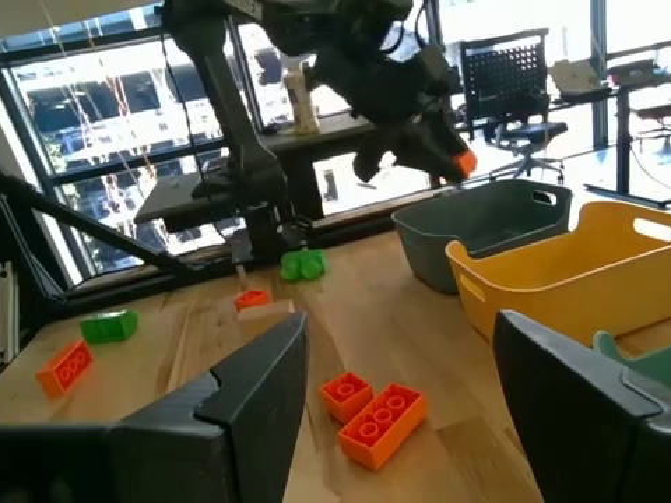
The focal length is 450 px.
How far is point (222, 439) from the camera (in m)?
0.058
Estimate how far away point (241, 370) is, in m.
0.074
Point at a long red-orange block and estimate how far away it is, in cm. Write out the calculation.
Pixel: (372, 438)
Edges: (352, 457), (417, 392)
Size in the image = sqrt((417 - 352)^2 + (457 - 392)^2) = 92 px
Actual size: about 6.8 cm
Distance from the camera = focal length * actual size / size in the image = 450 * 6.8 / 92 = 33.3 cm
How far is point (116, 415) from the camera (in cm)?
42.8
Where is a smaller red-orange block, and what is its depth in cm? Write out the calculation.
Pixel: (347, 393)
Edges: (327, 409), (364, 382)
Size in the image = sqrt((364 - 327)^2 + (409 - 382)^2) = 46 px
Actual size: about 3.7 cm
Distance from the camera = focal length * actual size / size in the image = 450 * 3.7 / 46 = 36.2 cm
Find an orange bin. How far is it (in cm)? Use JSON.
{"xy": [601, 278], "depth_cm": 34.7}
